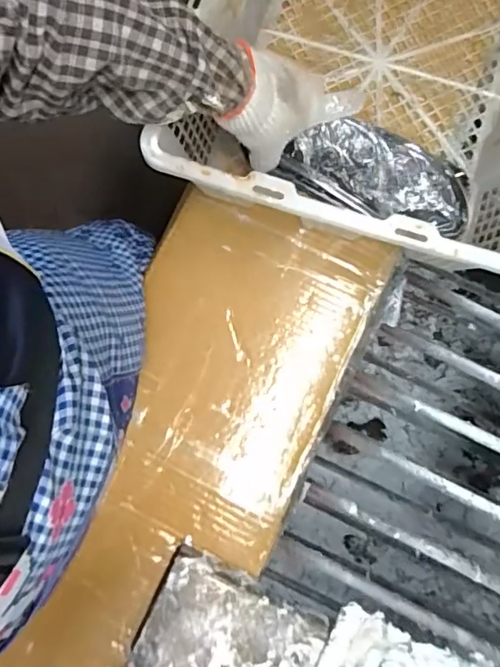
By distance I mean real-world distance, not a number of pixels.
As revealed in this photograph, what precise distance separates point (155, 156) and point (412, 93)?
334 mm

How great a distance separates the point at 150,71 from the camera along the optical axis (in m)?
0.387

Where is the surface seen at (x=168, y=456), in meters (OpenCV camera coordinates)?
(-0.082, 0.119, 0.593)

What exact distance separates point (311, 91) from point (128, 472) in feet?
1.375

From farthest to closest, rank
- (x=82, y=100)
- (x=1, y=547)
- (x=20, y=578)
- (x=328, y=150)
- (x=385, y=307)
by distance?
(x=385, y=307) > (x=328, y=150) > (x=82, y=100) > (x=20, y=578) > (x=1, y=547)

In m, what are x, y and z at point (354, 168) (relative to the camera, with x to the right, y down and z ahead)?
(0.111, -0.177, 0.559)

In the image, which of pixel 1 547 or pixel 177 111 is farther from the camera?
pixel 177 111

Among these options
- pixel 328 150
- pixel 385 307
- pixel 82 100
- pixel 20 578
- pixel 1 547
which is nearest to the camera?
pixel 1 547

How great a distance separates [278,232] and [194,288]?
0.110 meters

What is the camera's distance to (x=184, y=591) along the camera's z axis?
22.28 inches

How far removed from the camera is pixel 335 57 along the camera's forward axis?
59.8cm

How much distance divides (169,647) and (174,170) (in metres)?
0.438

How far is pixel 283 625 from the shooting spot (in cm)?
56.8

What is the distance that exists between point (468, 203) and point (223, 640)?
1.628 feet

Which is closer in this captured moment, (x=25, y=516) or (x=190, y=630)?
(x=25, y=516)

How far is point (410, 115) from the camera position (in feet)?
1.956

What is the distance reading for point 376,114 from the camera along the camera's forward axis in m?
0.598

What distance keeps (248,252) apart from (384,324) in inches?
7.04

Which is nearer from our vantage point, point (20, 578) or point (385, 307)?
point (20, 578)

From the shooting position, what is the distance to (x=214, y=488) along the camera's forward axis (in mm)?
593

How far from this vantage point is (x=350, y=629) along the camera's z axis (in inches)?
22.07

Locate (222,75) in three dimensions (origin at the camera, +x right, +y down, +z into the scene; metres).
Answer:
(-0.021, -0.206, 0.411)

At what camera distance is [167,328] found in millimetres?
596
